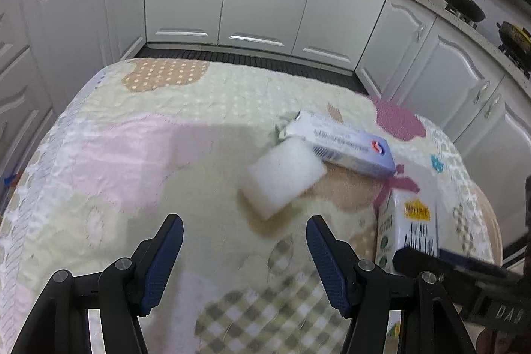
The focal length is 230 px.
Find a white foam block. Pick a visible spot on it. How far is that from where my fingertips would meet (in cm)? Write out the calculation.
Where the fingertips would meet: at (244, 224), depth ≈ 13.1 cm
White foam block: at (282, 177), depth ≈ 15.3 cm
Forward = object depth − fingertip depth = 15.3 − 13.1 = 2.2 cm
Right of the fingertips ≈ 2.5 cm
Down from the fingertips ≈ -2.5 cm
Straight-line distance = √(forward² + right² + down²) = √(2.2² + 2.5² + (-2.5)²) = 4.2 cm
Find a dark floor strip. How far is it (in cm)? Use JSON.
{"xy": [248, 59], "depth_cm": 129.4}
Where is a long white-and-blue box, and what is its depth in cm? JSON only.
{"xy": [345, 147], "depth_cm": 18.9}
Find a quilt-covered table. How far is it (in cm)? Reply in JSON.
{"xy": [158, 159], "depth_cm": 18.5}
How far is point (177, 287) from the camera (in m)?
0.128
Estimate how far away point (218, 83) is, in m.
0.254
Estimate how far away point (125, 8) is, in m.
0.817
